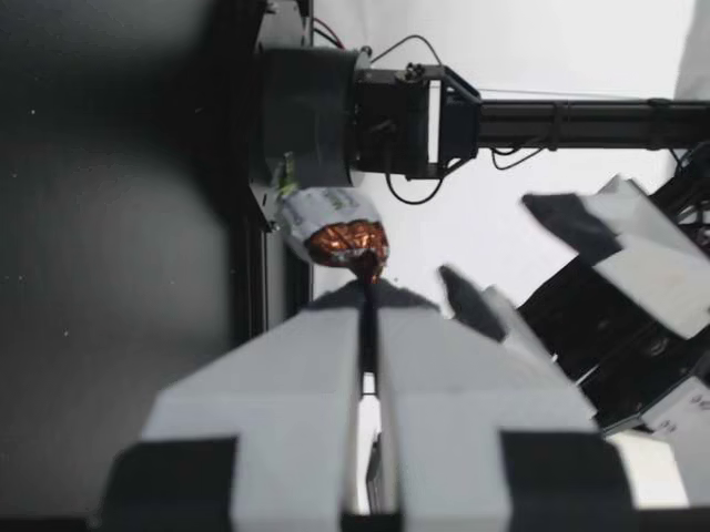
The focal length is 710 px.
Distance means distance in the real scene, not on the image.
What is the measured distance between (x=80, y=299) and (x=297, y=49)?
299 mm

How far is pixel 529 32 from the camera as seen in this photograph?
1.018 m

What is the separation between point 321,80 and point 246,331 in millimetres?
236

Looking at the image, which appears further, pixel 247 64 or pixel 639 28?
pixel 639 28

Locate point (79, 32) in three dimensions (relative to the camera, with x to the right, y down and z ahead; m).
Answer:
(-0.152, -0.117, 0.360)

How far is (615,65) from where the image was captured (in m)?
1.035

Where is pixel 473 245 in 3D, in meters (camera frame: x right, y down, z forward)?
(0.136, -0.024, 1.004)

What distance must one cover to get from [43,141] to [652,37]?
35.61 inches

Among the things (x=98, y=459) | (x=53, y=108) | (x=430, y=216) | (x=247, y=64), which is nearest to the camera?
(x=53, y=108)

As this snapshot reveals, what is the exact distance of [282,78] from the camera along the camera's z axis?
1.868 feet

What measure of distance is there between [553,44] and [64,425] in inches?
34.40

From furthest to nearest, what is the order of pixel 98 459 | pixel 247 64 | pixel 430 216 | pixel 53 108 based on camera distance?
1. pixel 430 216
2. pixel 247 64
3. pixel 98 459
4. pixel 53 108

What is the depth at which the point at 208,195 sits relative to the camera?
53.7cm

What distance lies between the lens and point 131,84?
41.4cm

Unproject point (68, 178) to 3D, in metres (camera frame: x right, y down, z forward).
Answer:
(-0.157, -0.043, 0.360)

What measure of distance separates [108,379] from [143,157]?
0.445ft

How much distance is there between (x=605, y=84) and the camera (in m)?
1.053

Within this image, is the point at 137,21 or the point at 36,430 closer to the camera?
the point at 36,430

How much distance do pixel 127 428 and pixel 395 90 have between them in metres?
0.319

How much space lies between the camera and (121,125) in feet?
1.332

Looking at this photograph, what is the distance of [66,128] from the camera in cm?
35.5

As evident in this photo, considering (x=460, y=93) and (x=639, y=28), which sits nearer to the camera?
(x=460, y=93)

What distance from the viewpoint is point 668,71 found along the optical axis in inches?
40.65
